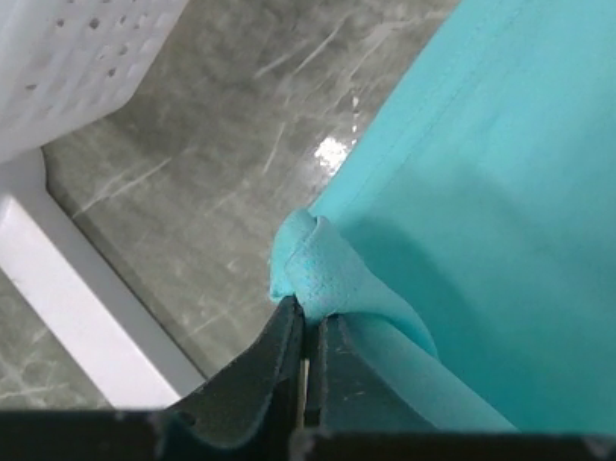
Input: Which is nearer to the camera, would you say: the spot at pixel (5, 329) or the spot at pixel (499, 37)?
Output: Out of the spot at pixel (5, 329) and the spot at pixel (499, 37), closest to the camera is the spot at pixel (499, 37).
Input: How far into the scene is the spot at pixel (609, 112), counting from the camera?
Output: The depth at the spot at pixel (609, 112) is 167 millimetres.
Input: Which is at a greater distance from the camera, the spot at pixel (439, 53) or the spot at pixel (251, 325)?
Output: Ranking the spot at pixel (439, 53) and the spot at pixel (251, 325) by depth, the farther comes out as the spot at pixel (251, 325).
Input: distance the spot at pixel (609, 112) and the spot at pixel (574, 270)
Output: The actual distance between the spot at pixel (609, 112) and the spot at pixel (574, 270) is close to 48 millimetres.
